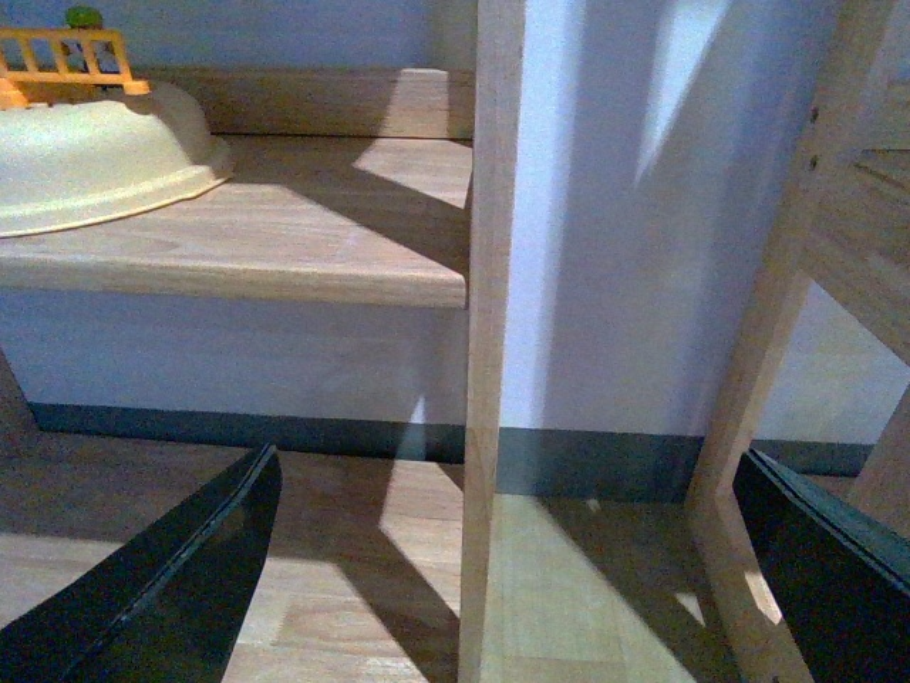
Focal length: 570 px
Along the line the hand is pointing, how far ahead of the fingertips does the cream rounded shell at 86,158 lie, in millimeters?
228 millimeters along the approach axis.

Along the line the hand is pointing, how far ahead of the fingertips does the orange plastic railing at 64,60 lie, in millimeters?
300 millimeters along the approach axis.

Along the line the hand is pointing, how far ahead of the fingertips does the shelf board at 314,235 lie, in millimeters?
210 millimeters along the approach axis.

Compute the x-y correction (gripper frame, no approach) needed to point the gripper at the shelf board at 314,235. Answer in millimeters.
The gripper should go 82 millimeters to the left and 27 millimeters down.

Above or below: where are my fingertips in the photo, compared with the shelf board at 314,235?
The fingertips appear below the shelf board at 314,235 in the photo.

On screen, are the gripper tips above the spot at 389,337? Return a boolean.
False.

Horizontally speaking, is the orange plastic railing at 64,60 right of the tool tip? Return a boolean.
False

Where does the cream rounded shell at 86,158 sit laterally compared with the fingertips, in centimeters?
About 20.1 centimeters to the left, I think.

